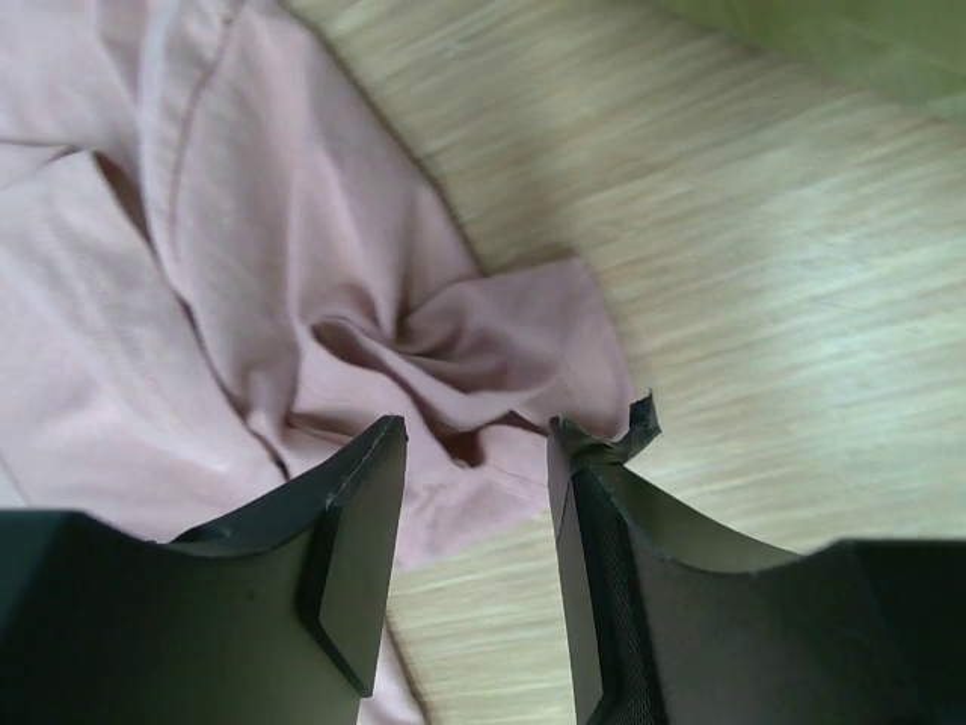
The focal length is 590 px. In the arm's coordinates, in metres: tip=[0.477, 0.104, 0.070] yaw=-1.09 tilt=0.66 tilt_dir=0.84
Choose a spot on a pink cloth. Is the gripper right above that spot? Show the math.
Pink cloth: pixel (239, 280)
Spot straight below the gripper: (501, 397)
Error right in the picture ≈ -0.086 m
Error up in the picture ≈ 0.031 m
Picture right, in the arm's axes = (cos(yaw), sin(yaw)) = (cos(-1.09), sin(-1.09)) = (0.462, -0.887)
Picture up, in the arm's axes = (-sin(yaw), cos(yaw)) = (0.887, 0.462)
Move = error right · picture right + error up · picture up = -0.086 · (0.462, -0.887) + 0.031 · (0.887, 0.462) = (-0.012, 0.091) m
New position = tip + move = (0.477, 0.104) + (-0.012, 0.091) = (0.465, 0.195) m
Length of the move = √((-0.012)² + 0.091²) = 0.092 m
Lined up (within 0.02 m)? 0.092 ≥ 0.02, so no
